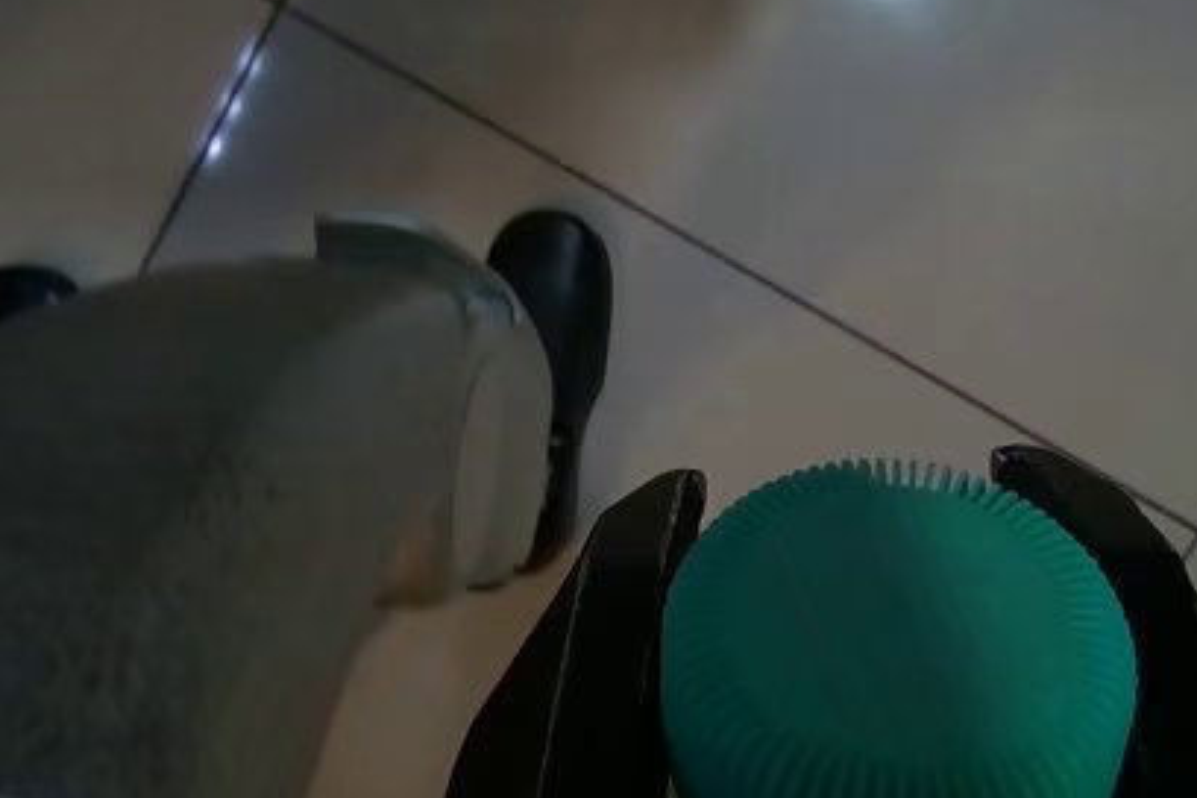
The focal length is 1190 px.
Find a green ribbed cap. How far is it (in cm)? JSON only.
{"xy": [902, 685], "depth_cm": 6.6}
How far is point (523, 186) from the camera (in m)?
0.63
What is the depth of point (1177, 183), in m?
0.64
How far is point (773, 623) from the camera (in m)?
0.07
